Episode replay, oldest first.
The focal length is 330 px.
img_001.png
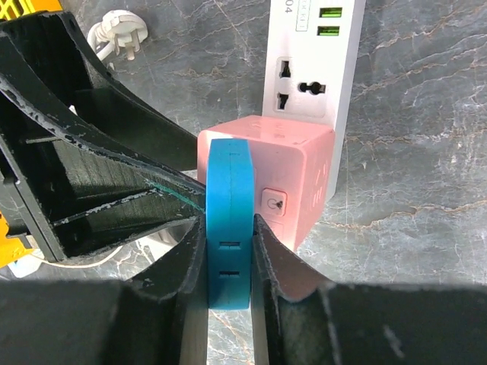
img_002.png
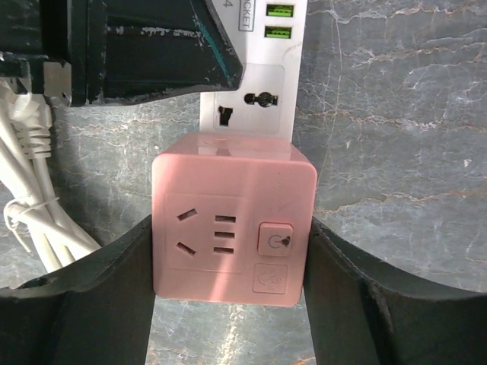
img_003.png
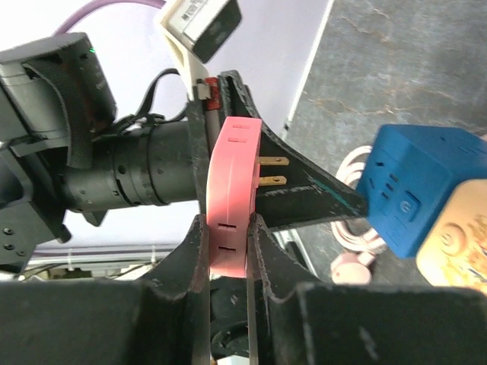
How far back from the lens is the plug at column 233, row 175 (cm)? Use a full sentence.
The distance between the lens and the plug at column 233, row 175 is 11.9 centimetres.

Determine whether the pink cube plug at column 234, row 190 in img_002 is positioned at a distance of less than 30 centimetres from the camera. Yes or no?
Yes.

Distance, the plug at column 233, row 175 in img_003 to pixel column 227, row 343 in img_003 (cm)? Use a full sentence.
In the real scene, the plug at column 233, row 175 in img_003 and pixel column 227, row 343 in img_003 are separated by 28.8 centimetres, point to point.

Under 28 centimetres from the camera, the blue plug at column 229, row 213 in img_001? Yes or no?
Yes.

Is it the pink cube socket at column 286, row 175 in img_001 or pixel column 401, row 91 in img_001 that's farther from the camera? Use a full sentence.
Of the pink cube socket at column 286, row 175 in img_001 and pixel column 401, row 91 in img_001, the one with the larger depth is pixel column 401, row 91 in img_001.

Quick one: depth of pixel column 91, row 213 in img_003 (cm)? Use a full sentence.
Pixel column 91, row 213 in img_003 sits 24.5 centimetres from the camera.

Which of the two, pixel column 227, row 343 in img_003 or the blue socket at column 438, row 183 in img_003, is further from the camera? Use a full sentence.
Looking at pixel column 227, row 343 in img_003 and the blue socket at column 438, row 183 in img_003, the one further back is pixel column 227, row 343 in img_003.

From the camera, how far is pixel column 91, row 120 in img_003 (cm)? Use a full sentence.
Along the camera's viewing axis, pixel column 91, row 120 in img_003 is 19.8 centimetres out.

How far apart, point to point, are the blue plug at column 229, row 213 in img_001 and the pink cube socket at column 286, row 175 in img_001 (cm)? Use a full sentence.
distance from the blue plug at column 229, row 213 in img_001 to the pink cube socket at column 286, row 175 in img_001 is roughly 5.0 centimetres

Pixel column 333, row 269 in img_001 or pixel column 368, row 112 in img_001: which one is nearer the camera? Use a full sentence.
When pixel column 333, row 269 in img_001 and pixel column 368, row 112 in img_001 are compared by distance to the camera, the closer is pixel column 368, row 112 in img_001.

